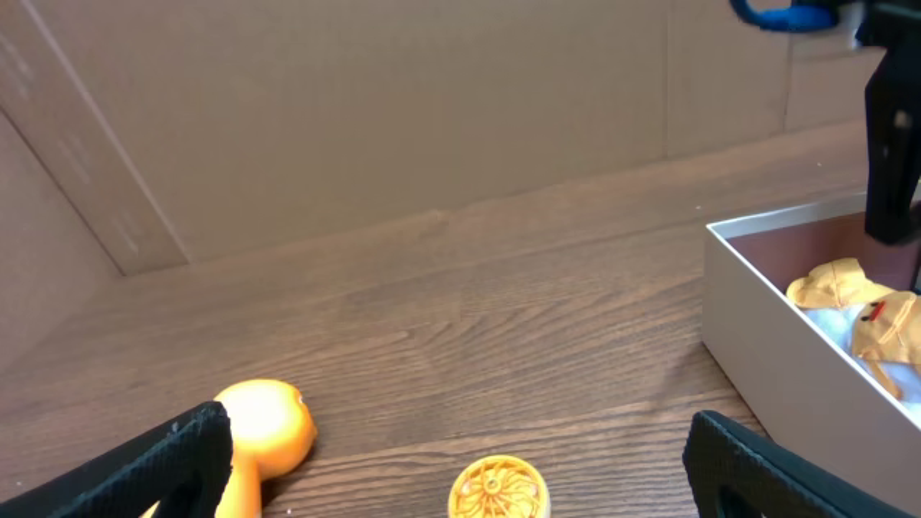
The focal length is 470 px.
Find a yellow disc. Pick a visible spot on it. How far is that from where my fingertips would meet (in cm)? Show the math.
Where the fingertips would meet: pixel (458, 426), depth ≈ 9.5 cm
Yellow disc: pixel (500, 487), depth ≈ 23.7 cm
Forward = object depth - fingertip depth = 23.7 - 9.5 = 14.2 cm
Right of the fingertips ≈ 2.0 cm
Down from the fingertips ≈ 8.1 cm
Distance = √(forward² + right² + down²) = √(14.2² + 2.0² + 8.1²) = 16.5 cm
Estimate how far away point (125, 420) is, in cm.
38.6
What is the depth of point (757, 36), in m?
0.520
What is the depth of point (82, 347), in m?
0.512
